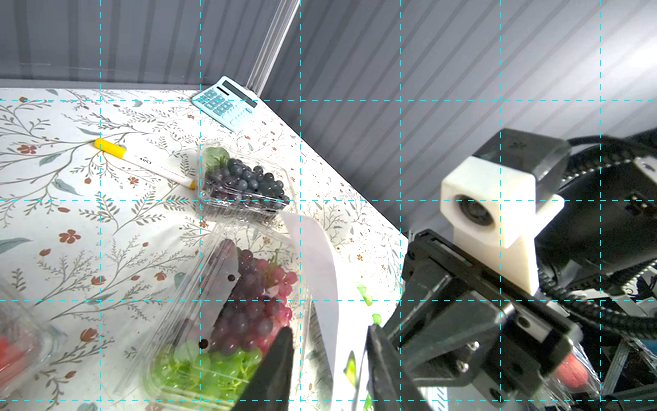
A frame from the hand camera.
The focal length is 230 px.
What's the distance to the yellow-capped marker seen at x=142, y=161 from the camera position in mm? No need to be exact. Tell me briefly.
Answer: Somewhere near 357 mm.
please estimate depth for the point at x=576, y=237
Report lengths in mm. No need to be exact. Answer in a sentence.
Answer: The camera is 147 mm from the point at x=576, y=237.
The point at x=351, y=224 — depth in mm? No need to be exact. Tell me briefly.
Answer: Roughly 624 mm from the viewpoint.
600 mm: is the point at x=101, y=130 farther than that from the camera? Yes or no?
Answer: No
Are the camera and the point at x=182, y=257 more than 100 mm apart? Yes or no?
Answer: Yes
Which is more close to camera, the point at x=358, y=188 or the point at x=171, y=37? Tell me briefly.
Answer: Closer: the point at x=171, y=37
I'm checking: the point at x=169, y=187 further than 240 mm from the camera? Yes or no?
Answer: Yes
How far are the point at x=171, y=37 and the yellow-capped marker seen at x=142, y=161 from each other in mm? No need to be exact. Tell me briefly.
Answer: Approximately 316 mm.
